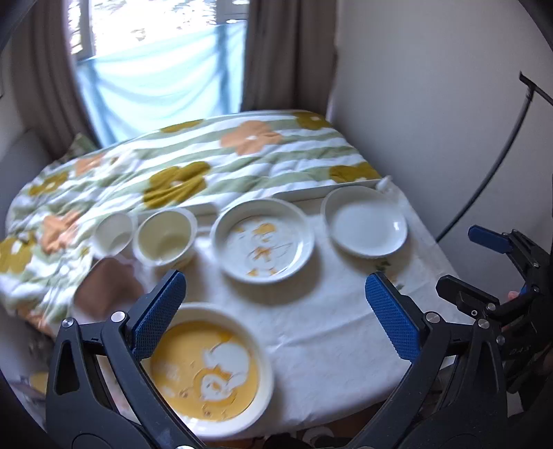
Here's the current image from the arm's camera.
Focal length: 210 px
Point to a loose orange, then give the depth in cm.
Not visible.
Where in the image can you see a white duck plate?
(264,241)
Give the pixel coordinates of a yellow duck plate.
(207,370)
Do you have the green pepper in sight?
No.
